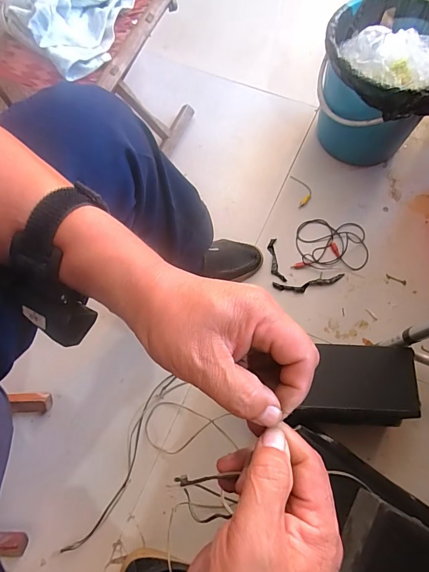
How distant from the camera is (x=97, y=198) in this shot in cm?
25.8

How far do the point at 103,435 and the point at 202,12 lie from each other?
3.857 feet

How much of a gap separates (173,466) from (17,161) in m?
0.59

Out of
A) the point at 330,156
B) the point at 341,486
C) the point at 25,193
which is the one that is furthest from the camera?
the point at 330,156

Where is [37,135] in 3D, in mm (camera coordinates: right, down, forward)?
(-162, -138, 331)

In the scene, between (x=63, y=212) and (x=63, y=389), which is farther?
(x=63, y=389)

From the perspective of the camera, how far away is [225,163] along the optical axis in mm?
881

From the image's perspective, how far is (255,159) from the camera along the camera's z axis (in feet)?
2.88

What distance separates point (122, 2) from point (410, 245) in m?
0.75

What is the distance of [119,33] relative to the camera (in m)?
0.64

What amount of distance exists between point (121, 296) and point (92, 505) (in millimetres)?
583

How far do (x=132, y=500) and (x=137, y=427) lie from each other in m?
0.12

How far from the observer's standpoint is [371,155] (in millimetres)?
835

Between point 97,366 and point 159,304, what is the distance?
1.917 ft

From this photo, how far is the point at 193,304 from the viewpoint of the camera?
0.21 m

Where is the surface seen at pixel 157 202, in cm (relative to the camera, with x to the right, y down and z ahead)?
(-6.5, -9.6, 41.2)

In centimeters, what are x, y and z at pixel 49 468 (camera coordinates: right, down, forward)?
(-30.7, 33.9, 67.1)

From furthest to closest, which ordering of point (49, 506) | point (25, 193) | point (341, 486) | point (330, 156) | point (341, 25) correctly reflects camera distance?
point (330, 156)
point (341, 25)
point (49, 506)
point (341, 486)
point (25, 193)

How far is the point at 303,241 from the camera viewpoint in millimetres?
798

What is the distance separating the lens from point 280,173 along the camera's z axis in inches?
33.90

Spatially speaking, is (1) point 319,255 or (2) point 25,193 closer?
(2) point 25,193

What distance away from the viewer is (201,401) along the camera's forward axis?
694mm
